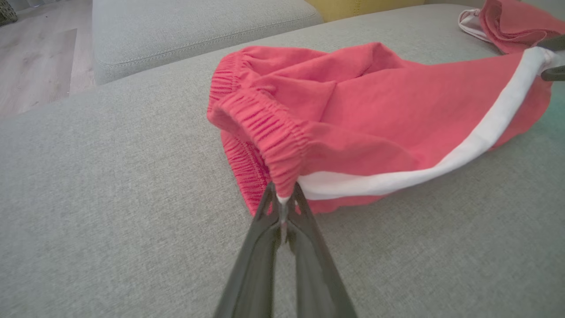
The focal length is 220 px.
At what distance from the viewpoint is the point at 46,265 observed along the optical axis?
0.124 metres

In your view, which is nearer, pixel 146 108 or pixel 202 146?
pixel 202 146

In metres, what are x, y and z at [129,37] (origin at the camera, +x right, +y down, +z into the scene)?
(-0.310, -0.267, 0.423)

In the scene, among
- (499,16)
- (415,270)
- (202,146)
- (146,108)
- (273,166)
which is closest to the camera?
(273,166)

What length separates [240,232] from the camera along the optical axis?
0.443 feet

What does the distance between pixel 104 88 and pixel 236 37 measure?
0.303 metres

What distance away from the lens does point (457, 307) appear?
4.55 inches

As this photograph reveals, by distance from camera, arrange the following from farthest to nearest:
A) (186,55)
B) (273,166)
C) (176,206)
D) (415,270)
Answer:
(186,55) > (176,206) > (415,270) > (273,166)

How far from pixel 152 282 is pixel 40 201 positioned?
121mm

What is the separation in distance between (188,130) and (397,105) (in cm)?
16.6

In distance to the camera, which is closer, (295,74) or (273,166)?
(273,166)

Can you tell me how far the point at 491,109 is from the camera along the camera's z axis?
0.478ft

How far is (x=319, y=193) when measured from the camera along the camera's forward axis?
0.363 ft

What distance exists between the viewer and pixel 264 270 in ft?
0.207

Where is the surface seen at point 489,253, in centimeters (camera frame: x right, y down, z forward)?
(13.1, 5.4, 13.1)

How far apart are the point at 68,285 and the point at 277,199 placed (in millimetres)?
137

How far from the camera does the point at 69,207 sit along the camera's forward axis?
0.148m

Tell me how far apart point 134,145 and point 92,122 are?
0.076 metres

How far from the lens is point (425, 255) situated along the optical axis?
0.129 m

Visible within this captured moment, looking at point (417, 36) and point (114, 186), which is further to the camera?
point (417, 36)

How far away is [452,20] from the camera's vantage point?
0.362 metres

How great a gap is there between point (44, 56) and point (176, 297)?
198.8cm

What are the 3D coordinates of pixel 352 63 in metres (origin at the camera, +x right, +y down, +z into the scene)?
(0.050, -0.075, 0.153)
